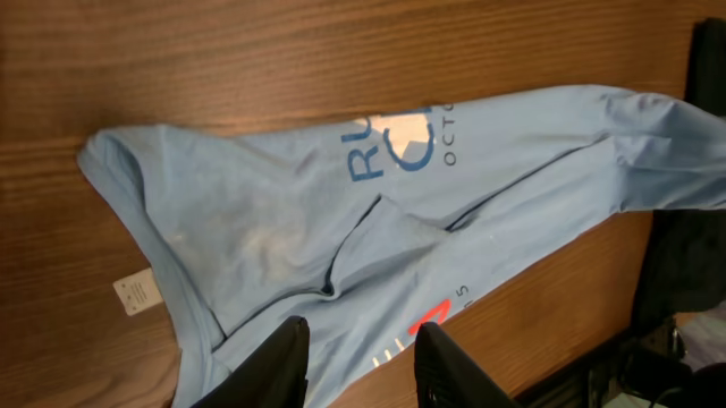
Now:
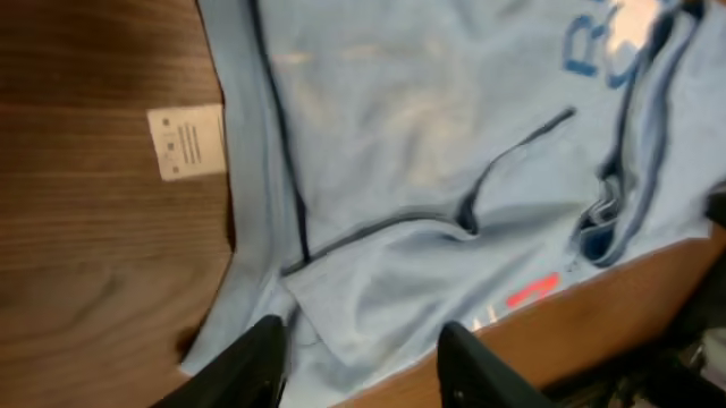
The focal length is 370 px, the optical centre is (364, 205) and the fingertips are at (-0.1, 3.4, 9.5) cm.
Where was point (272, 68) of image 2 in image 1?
[168, 245]
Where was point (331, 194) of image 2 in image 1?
[222, 297]
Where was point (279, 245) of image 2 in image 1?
[205, 334]
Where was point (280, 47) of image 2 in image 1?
[168, 234]
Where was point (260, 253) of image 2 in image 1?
[195, 342]
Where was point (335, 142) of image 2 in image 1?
[215, 270]
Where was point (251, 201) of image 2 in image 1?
[181, 313]
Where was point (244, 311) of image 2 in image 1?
[198, 381]
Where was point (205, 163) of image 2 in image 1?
[150, 300]
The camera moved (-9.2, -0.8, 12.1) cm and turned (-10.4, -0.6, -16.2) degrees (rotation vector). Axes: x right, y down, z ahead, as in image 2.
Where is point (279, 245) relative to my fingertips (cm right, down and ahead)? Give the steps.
Same point in image 1: (205, 334)
Lens distortion: small
Corrected for the turn = (205, 334) rotated by (10.4, 0.6, 16.2) degrees = (196, 217)
Disparity in x = 196 - 279 = -83 px
Pixels from centre = 196 - 364 = -168 px
Depth = (focal length · move right - pixels from centre · move ahead) / disparity = (370 · (-9.2) - (-168) · 12.1) / (-83) = (-3404 - (-2032.8)) / (-83) = -1371.2 / (-83) = 16.5 cm
Right of the camera = (x - centre x) · depth / focal length = (279 - 364) · 16.5 / 370 = -3.8 cm
Down from the camera = (y - centre y) · depth / focal length = (245 - 205) · 16.5 / 370 = 1.8 cm
From the fingertips = (right, down, depth) - fingertips = (-3.8, 1.8, 16.5) - (-0.1, 3.4, 9.5) = (-3.7, -1.6, 7.0) cm
Between the fingers? no
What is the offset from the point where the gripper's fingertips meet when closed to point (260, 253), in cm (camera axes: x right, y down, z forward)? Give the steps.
Same point in image 1: (195, 342)
Lens distortion: small
Corrected for the turn = (195, 342) rotated by (10.4, 0.6, 16.2) degrees = (185, 221)
Disparity in x = 185 - 260 = -75 px
Pixels from centre = 185 - 364 = -179 px
Depth = (focal length · move right - pixels from centre · move ahead) / disparity = (370 · (-9.2) - (-179) · 12.1) / (-75) = (-3404 - (-2165.9)) / (-75) = -1238.1 / (-75) = 16.5 cm
Right of the camera = (x - centre x) · depth / focal length = (260 - 364) · 16.5 / 370 = -4.6 cm
Down from the camera = (y - centre y) · depth / focal length = (253 - 205) · 16.5 / 370 = 2.1 cm
From the fingertips = (right, down, depth) - fingertips = (-4.6, 2.1, 16.5) - (-0.1, 3.4, 9.5) = (-4.5, -1.3, 7.0) cm
Between the fingers? no
